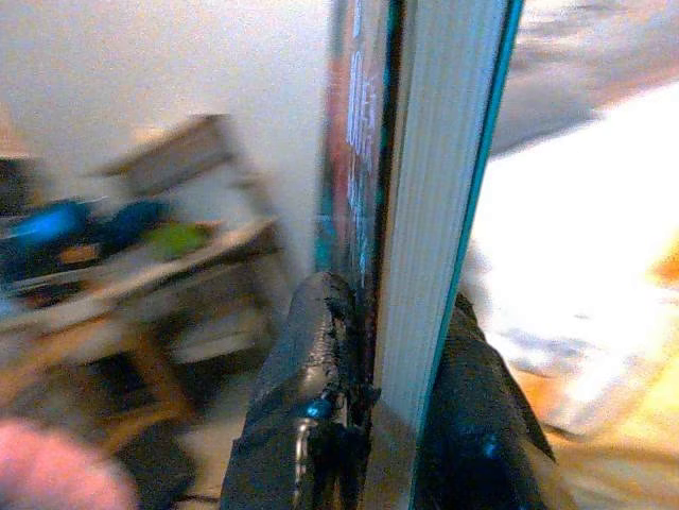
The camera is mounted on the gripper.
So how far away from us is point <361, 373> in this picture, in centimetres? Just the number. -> 6.6
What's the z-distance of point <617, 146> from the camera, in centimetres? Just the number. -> 88.0
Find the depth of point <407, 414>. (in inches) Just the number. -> 2.6
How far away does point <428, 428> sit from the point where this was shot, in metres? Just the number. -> 0.065
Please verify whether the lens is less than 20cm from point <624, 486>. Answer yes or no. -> No
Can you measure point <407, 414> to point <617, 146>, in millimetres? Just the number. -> 1019
